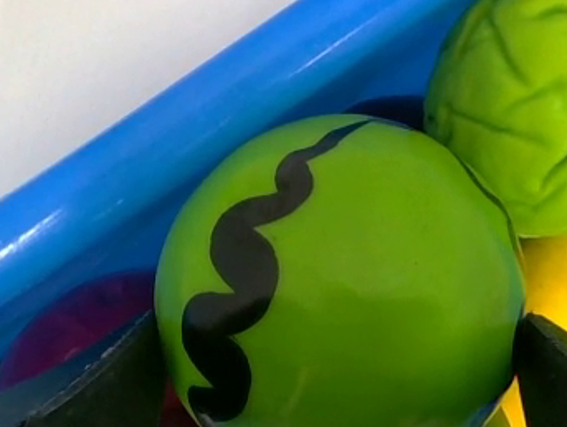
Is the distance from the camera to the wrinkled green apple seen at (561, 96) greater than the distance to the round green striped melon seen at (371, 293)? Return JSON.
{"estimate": true}
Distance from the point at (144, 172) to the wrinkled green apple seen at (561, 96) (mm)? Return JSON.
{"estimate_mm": 90}
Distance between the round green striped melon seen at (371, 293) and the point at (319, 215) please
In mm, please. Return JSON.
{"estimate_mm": 17}
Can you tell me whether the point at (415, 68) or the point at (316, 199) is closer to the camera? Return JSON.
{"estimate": "point at (316, 199)"}
